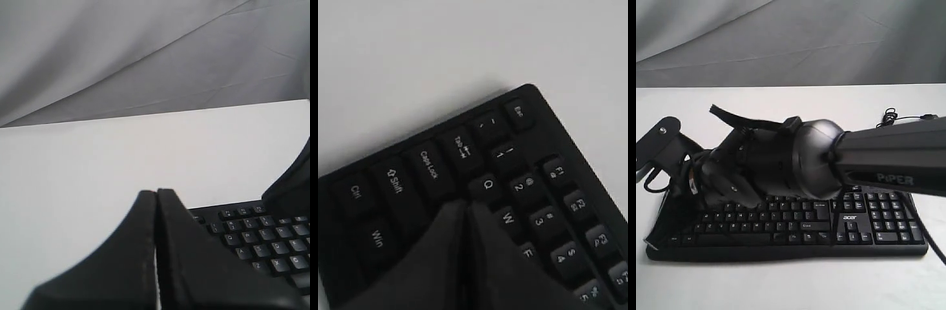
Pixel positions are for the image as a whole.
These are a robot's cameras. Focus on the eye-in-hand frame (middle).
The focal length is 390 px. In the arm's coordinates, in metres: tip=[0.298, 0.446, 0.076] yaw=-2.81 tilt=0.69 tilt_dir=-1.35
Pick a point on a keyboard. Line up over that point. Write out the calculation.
Keyboard: pixel (396, 181)
Spot straight below the gripper: (441, 261)
Gap right in the picture ≈ -0.026 m
Gap up in the picture ≈ 0.036 m
Picture right, in the arm's axes = (cos(yaw), sin(yaw)) = (cos(-2.81), sin(-2.81)) = (-0.946, -0.326)
Picture up, in the arm's axes = (-sin(yaw), cos(yaw)) = (0.326, -0.946)
Move = gap right × picture right + gap up × picture up = -0.026 × (-0.946, -0.326) + 0.036 × (0.326, -0.946) = (0.036, -0.026) m
New position = tip + move = (0.298, 0.446) + (0.036, -0.026) = (0.334, 0.420) m
Length of the move = √(0.036² + (-0.026)²) = 0.044 m
Lined up before moving (within 0.02 m)? 0.044 ≥ 0.02, so no
